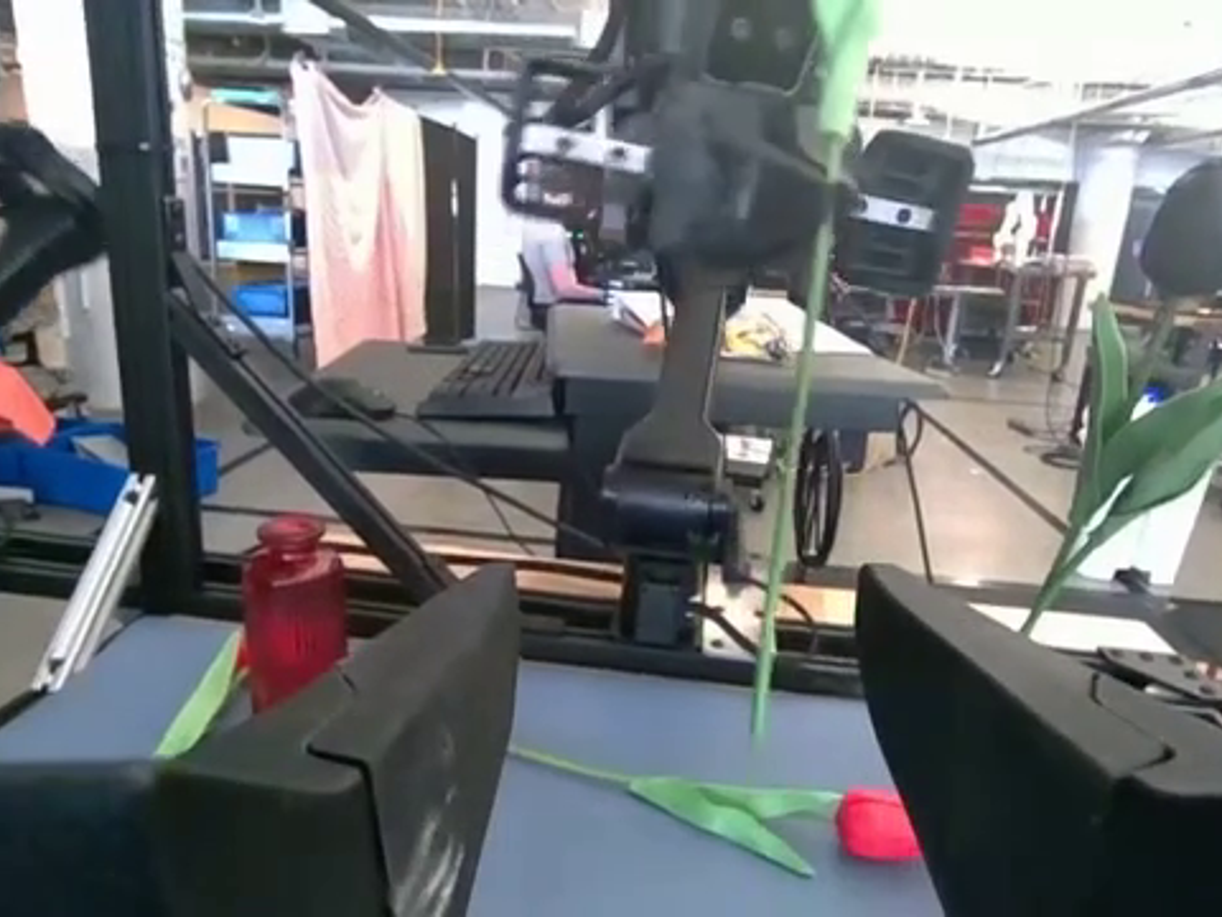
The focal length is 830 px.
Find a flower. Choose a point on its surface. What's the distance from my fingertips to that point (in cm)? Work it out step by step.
Where the fingertips would meet: pixel (695, 602), depth ~ 10.9 cm
Flower: pixel (871, 818), depth ~ 41.3 cm
Ahead = object depth - fingertip depth = 41.3 - 10.9 = 30.4 cm
Right of the fingertips ~ 11.9 cm
Down from the fingertips ~ 16.1 cm
Straight-line distance = sqrt(ahead**2 + right**2 + down**2) = sqrt(30.4**2 + 11.9**2 + 16.1**2) = 36.4 cm
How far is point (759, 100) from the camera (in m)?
0.293
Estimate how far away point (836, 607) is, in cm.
65.5
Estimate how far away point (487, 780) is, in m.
0.089
